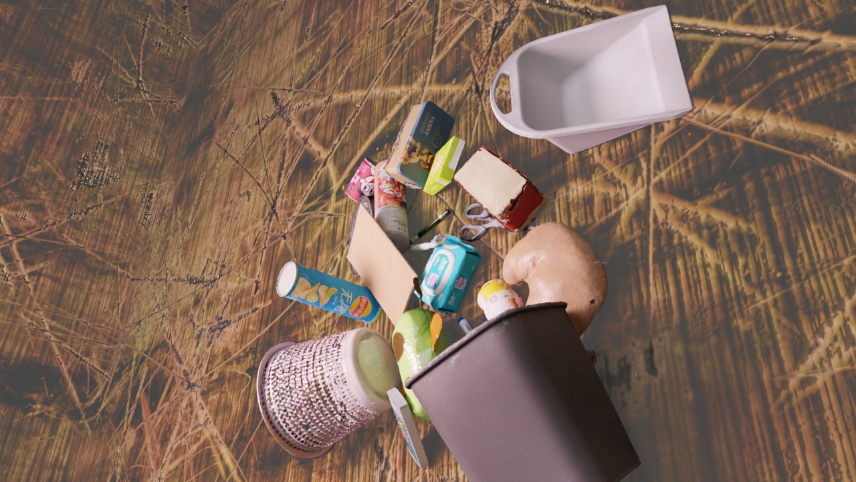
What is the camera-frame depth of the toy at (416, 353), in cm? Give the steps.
Edges: (402, 313), (429, 419)
Physical span across the line of sight ≈ 18.2 cm
Span in the image = √((429 - 402)² + (419 - 313)²) = 109 px
Focal length ≈ 610 px
Distance from the camera = focal length × physical span / span in the image = 610 × 18.2 / 109 = 101.9 cm
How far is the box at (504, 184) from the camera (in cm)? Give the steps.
Edges: (468, 159), (533, 218)
Physical span across the line of sight ≈ 15.1 cm
Span in the image = √((533 - 468)² + (218 - 159)²) = 88 px
Distance from the camera = focal length × physical span / span in the image = 610 × 15.1 / 88 = 104.7 cm
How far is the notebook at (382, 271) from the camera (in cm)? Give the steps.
Edges: (360, 206), (396, 323)
Physical span across the line of sight ≈ 23.9 cm
Span in the image = √((396 - 360)² + (323 - 206)²) = 122 px
Distance from the camera = focal length × physical span / span in the image = 610 × 23.9 / 122 = 119.5 cm
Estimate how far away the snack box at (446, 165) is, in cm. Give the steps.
Edges: (455, 136), (433, 195)
Physical span across the line of sight ≈ 12.0 cm
Span in the image = √((455 - 433)² + (195 - 136)²) = 63 px
Distance from the camera = focal length × physical span / span in the image = 610 × 12.0 / 63 = 116.2 cm
